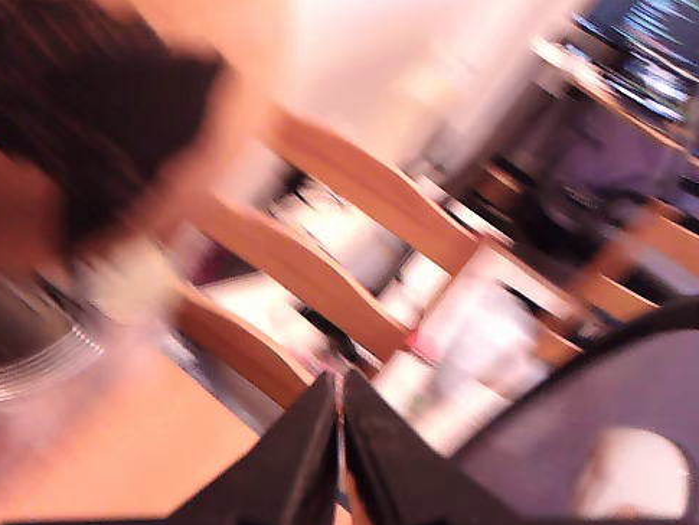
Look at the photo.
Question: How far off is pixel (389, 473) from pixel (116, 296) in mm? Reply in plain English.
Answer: As the crow flies, pixel (116, 296) to pixel (389, 473) is 403 mm.

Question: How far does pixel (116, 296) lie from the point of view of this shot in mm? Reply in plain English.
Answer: The camera sees pixel (116, 296) at a depth of 456 mm.

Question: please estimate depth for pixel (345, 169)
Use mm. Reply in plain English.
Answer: Pixel (345, 169) lies at roughly 732 mm from the camera.

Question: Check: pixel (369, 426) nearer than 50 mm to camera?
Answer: No.

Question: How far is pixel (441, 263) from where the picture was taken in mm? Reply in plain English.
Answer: The z-distance from the camera to pixel (441, 263) is 730 mm.

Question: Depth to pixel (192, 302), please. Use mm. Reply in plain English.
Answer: Seen from the camera, pixel (192, 302) lies at a depth of 849 mm.

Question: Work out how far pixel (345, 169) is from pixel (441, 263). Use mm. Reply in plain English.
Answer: A string stretched from pixel (345, 169) to pixel (441, 263) would measure 150 mm.

